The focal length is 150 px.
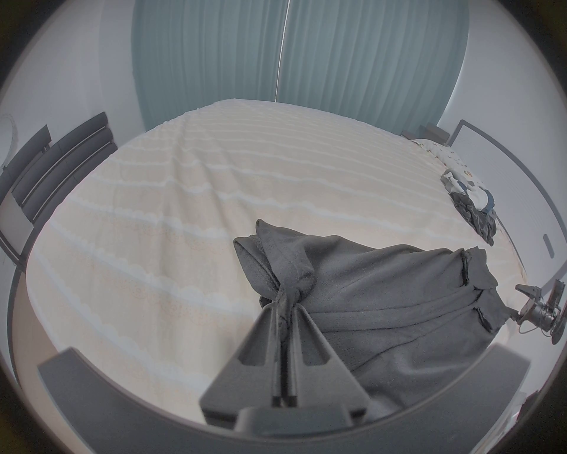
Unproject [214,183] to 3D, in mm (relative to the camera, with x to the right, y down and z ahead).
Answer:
(-118, -75, 244)

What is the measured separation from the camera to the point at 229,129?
0.427 meters

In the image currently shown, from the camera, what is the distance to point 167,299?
125mm

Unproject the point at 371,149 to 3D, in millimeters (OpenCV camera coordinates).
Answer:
(334, -294, 492)

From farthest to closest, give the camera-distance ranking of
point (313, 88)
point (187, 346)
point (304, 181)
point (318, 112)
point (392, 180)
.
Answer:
point (313, 88) → point (318, 112) → point (392, 180) → point (304, 181) → point (187, 346)

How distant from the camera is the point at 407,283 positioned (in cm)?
16.1

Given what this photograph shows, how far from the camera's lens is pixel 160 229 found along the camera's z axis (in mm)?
167

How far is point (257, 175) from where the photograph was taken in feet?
0.901

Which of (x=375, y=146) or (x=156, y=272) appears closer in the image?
(x=156, y=272)

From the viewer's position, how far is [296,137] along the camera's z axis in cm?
43.1

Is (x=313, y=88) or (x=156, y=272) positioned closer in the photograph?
(x=156, y=272)

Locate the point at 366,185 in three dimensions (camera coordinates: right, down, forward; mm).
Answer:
(186, -94, 311)

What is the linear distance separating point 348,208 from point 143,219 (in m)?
0.329

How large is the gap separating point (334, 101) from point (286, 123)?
992mm

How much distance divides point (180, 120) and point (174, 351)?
0.748 metres

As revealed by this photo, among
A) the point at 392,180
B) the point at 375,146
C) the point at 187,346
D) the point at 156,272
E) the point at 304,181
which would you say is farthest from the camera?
the point at 375,146

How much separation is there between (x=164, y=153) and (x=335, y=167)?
1.419 ft

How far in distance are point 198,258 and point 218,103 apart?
1033 mm

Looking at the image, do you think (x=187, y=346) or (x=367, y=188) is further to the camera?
(x=367, y=188)

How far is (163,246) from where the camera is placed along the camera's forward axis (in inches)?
6.15

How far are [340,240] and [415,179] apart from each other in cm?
47.1

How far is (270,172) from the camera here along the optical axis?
287 mm

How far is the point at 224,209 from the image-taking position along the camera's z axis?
21.3 cm
